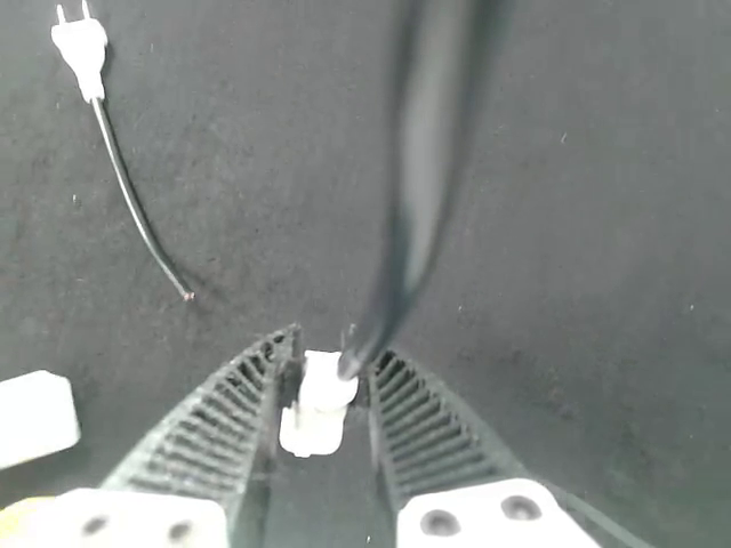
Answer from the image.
Operator: Nearer to camera: the small white two-prong plug seen at [318, 405], or the spot at pixel [655, 169]?
Robot: The small white two-prong plug seen at [318, 405]
Operator: Nearer to camera: the spot at pixel [571, 33], or the spot at pixel [530, 410]?
Robot: The spot at pixel [530, 410]
Operator: Nearer to camera: the spot at pixel [376, 251], or the spot at pixel [362, 21]?
Robot: The spot at pixel [376, 251]
Operator: Tell me the distance between the small white two-prong plug seen at [318, 405] and the spot at pixel [571, 33].
Robot: 25.3 centimetres
Operator: How far do you reckon the spot at pixel [530, 410] is from the spot at pixel [516, 69]?
Robot: 17.0 centimetres
Operator: What distance separates the spot at pixel [516, 69] from the camera?
Robot: 26.9 centimetres
Operator: Range to the spot at pixel [219, 67]?
Robot: 26.8 centimetres
Operator: How far do you reckon the spot at pixel [219, 67] is from the spot at pixel [376, 251]?
Robot: 12.7 centimetres
